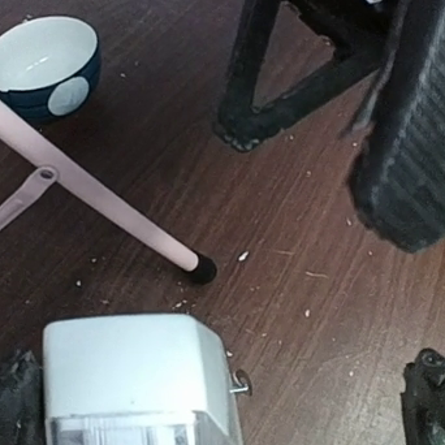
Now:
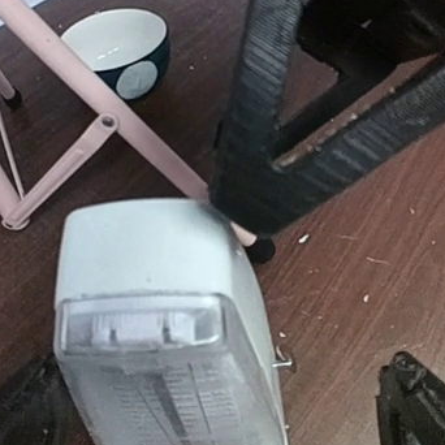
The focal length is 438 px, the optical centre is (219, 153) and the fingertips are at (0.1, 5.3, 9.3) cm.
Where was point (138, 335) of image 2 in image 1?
out of view
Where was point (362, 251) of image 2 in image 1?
[301, 266]
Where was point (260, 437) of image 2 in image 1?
out of view
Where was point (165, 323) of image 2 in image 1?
[149, 436]
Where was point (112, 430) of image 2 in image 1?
out of view
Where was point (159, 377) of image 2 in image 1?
out of view
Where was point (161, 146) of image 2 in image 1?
[103, 190]
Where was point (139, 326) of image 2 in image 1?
[126, 441]
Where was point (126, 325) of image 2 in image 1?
[114, 440]
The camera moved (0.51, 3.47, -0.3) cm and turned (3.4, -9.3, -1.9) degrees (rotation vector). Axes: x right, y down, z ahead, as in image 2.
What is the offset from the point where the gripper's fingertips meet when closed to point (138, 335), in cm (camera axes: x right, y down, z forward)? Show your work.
Match in image 1: out of view, so can't triangulate
Depth by eye ~ 8.0 cm
Right of the camera ~ -1.6 cm
Down from the camera ~ 3.5 cm
From the fingertips = (right, down, depth) - fingertips = (-1.6, 3.5, 8.0) - (0.1, 5.3, 9.3) = (-1.7, -1.8, -1.3) cm
Would closing now pinch that exact spot? no
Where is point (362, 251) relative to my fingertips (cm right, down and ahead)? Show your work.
Match in image 1: (301, 266)
Lens distortion: noticeable, but triangulation still works here
Without the rotation = (301, 266) rotated by (-3.4, 9.3, 1.9) degrees = (375, 304)
Disparity in y = 304 - 251 = 53 px
Pixels from centre = 304 - 153 = 151 px
Depth = (focal length * move down - pixels from centre * move ahead) / disparity = (438 * 3.47 - 151 * (-0.3)) / 53 = (1519.86 - (-45.3)) / 53 = 1565.16 / 53 = 29.5 cm
Right of the camera ~ 10.1 cm
Down from the camera ~ 7.0 cm
From the fingertips = (right, down, depth) - fingertips = (10.1, 7.0, 29.5) - (0.1, 5.3, 9.3) = (10.0, 1.7, 20.2) cm
Would closing now pinch that exact spot? no
